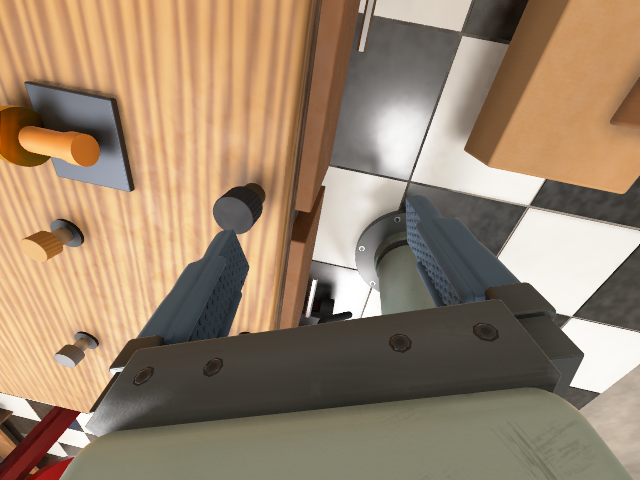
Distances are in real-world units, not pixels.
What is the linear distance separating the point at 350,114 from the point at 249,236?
0.789 meters

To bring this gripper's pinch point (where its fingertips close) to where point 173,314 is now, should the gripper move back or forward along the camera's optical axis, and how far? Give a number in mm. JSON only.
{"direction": "back", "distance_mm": 57}

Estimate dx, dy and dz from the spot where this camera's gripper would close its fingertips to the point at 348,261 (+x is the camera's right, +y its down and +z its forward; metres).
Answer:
(0.144, 0.112, 1.212)

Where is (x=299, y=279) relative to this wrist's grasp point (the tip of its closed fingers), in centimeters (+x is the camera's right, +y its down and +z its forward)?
(-5.5, 10.7, 55.3)

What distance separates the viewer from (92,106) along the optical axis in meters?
0.353

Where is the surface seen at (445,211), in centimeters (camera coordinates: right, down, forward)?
(54.5, -12.4, 116.5)

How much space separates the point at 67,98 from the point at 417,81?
0.970 metres

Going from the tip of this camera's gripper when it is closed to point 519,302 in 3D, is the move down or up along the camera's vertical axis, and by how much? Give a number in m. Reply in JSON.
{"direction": "down", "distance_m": 0.019}

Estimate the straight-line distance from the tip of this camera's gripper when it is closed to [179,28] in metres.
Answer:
0.325

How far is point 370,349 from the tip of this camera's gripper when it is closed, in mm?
99

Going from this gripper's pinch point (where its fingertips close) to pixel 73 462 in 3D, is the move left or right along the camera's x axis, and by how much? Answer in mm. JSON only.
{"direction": "left", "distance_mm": 47}

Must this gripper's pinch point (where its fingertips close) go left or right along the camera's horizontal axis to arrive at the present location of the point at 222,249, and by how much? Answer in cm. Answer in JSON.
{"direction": "left", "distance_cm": 4.9}

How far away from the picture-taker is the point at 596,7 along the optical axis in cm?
56.0

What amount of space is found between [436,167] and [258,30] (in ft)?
3.117

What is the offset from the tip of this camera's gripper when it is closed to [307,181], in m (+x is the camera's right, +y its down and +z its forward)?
(-0.027, -0.120, 0.411)

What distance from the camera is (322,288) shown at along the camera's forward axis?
4.852 ft

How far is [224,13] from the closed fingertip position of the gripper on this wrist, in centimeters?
30.1

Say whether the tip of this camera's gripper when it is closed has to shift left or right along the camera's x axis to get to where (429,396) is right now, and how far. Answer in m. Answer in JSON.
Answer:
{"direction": "right", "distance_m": 0.020}

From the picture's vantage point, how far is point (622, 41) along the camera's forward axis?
0.581 m

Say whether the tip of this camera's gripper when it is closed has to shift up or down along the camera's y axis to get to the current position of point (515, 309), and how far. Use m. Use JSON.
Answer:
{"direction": "down", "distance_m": 0.021}
